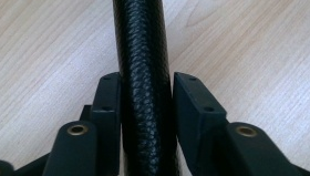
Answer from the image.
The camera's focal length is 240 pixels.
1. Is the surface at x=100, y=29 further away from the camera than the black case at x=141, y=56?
Yes.
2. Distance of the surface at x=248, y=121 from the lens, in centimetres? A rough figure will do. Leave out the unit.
18
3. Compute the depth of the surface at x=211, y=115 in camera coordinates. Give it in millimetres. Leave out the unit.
78
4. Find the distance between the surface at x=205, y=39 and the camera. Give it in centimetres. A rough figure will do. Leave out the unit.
19
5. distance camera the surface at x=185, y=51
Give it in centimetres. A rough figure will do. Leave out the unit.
19
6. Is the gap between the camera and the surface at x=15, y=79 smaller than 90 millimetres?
No.
